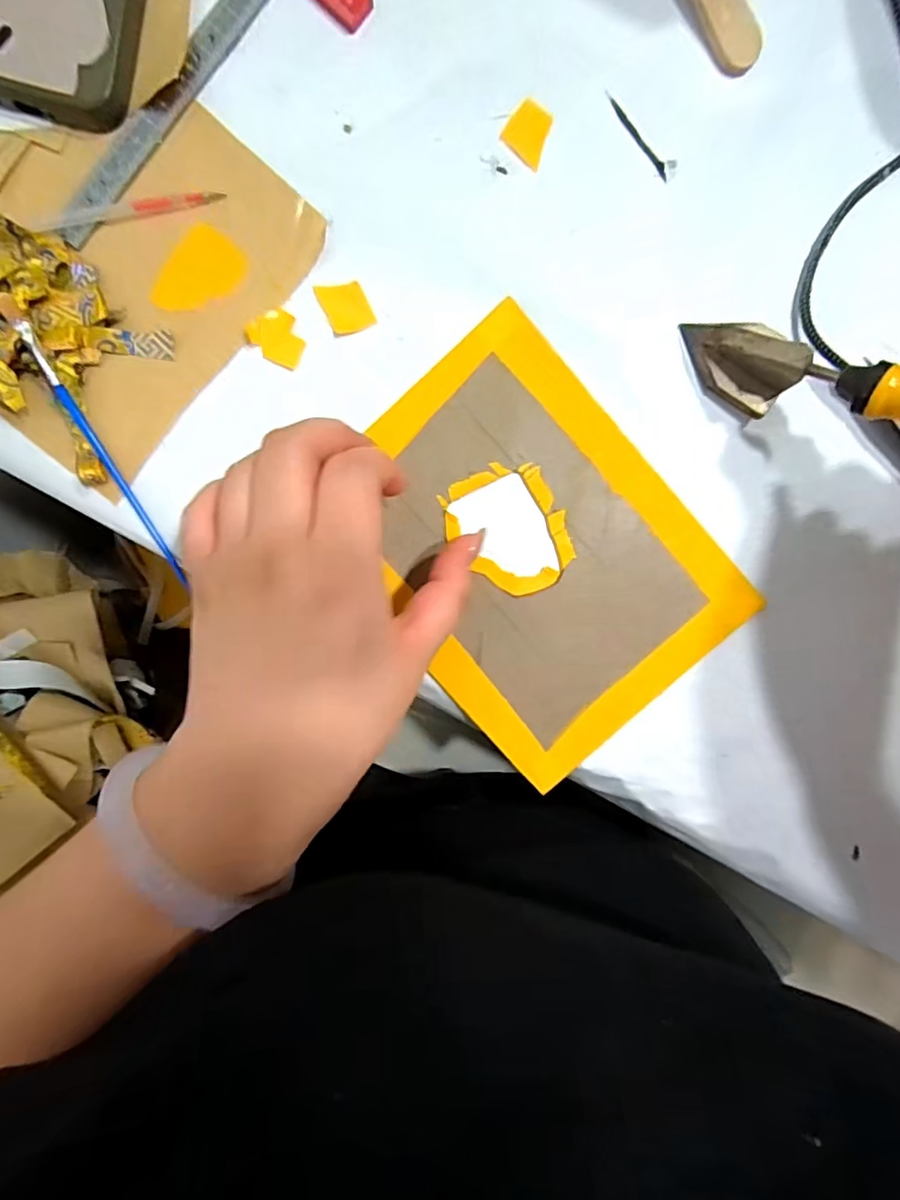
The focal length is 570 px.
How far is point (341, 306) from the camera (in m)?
0.264
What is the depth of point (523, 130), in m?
0.260
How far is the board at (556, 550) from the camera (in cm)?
28.1
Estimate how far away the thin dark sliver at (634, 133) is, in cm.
26.3
